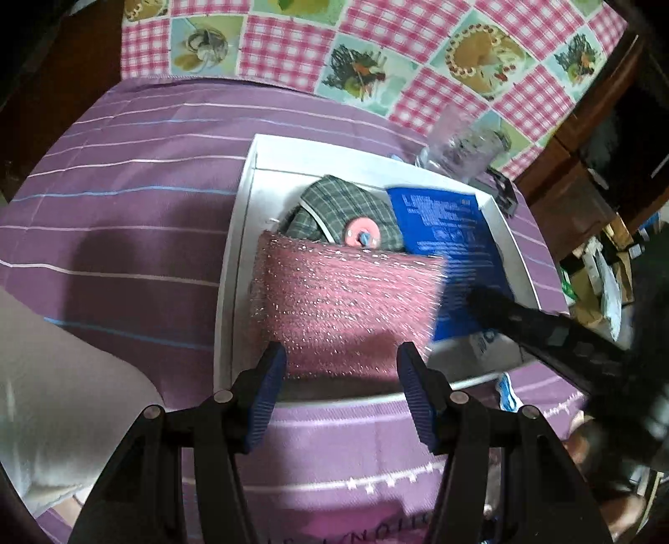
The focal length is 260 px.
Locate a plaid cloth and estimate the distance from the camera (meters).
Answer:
(347, 209), 0.158 meters

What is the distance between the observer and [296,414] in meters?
0.139

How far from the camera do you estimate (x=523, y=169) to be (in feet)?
1.279

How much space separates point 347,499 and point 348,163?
0.264 m

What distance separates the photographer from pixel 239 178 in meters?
0.207

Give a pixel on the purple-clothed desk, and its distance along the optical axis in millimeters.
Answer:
[138, 234], 154 millimeters

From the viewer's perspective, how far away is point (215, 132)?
227 mm

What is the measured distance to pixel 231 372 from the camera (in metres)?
0.131

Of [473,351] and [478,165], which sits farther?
[478,165]

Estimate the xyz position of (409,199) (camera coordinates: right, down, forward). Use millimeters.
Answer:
(54, -63, 188)

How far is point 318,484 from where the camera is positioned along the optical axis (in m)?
0.120

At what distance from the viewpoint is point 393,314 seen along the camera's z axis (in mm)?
139

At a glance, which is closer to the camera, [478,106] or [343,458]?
[343,458]

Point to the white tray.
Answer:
(234, 268)

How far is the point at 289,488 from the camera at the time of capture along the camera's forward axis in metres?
0.114

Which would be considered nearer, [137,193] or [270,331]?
[270,331]

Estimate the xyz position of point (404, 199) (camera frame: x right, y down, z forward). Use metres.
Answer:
(0.049, -0.062, 0.186)

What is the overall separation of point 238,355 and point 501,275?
20.7cm

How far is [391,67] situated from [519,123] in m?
0.233

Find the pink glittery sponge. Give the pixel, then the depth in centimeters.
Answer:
(347, 301), 13.2 centimeters

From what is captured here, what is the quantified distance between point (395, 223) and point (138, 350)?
0.196 meters
